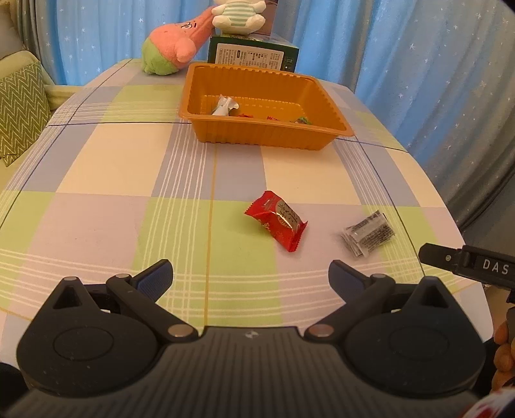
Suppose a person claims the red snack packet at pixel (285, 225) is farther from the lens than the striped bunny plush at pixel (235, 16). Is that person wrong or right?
Wrong.
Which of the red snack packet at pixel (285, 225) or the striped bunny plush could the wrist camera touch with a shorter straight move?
The red snack packet.
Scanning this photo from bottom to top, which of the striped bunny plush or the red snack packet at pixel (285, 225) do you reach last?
The striped bunny plush.
